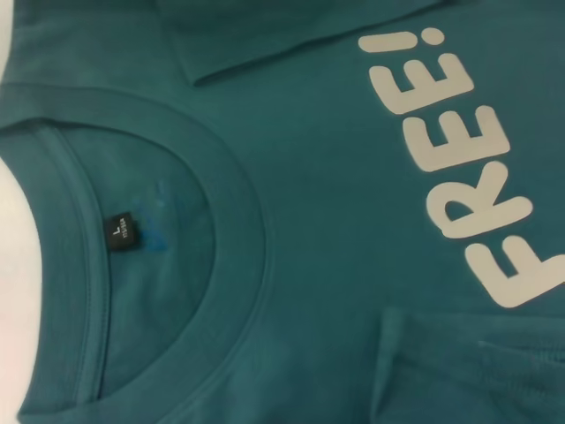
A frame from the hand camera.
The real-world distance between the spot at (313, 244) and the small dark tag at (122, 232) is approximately ninety-one millimetres.
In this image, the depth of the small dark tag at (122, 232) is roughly two hundred fifty-five millimetres.
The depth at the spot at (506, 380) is two hundred twenty-one millimetres.
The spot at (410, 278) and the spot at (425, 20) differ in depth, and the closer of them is the spot at (410, 278).
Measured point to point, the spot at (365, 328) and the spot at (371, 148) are ninety-eight millimetres apart.
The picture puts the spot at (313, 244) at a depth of two hundred fifty-five millimetres.
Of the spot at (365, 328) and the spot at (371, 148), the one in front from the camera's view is the spot at (365, 328).
